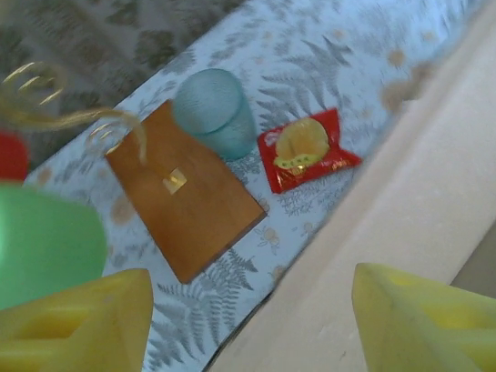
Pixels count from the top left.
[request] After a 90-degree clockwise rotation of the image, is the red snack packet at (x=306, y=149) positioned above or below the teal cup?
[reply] below
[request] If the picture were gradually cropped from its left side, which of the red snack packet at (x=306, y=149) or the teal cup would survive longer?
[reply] the red snack packet
